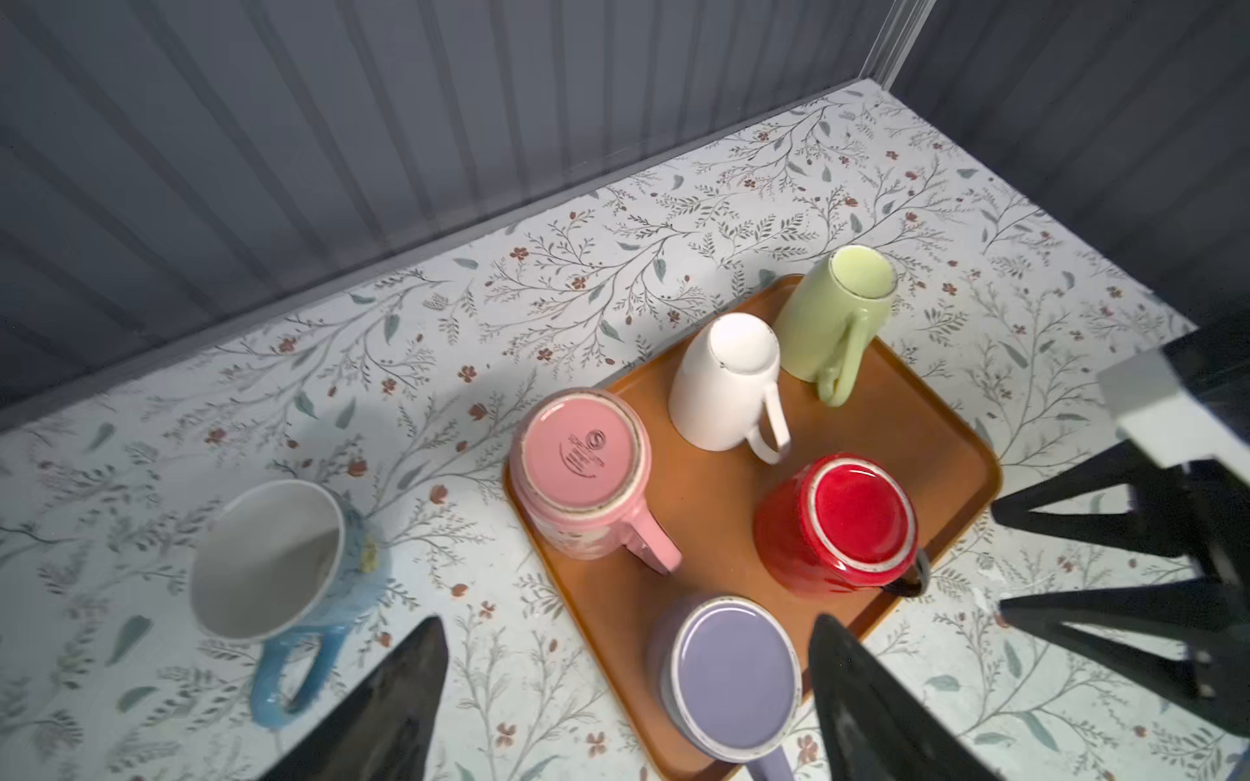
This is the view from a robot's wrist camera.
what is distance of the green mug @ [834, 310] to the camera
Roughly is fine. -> Approx. 36 centimetres.
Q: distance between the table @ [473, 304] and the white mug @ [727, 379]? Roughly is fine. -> Approx. 28 centimetres.
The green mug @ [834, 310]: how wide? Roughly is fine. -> Approx. 8 centimetres.
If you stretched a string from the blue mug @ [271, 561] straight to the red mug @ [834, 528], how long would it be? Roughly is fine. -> Approx. 37 centimetres.
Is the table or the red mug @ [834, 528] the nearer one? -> The red mug.
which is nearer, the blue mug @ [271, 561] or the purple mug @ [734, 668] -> The purple mug.
